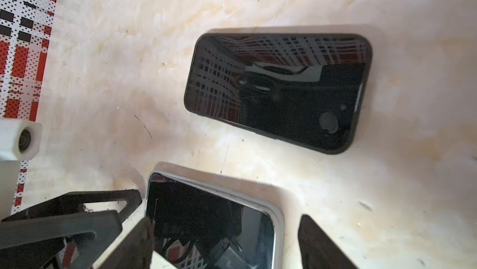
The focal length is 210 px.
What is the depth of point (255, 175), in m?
0.172
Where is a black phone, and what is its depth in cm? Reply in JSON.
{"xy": [281, 85], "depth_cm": 15.7}
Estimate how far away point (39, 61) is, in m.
0.517
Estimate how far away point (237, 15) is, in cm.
19.9
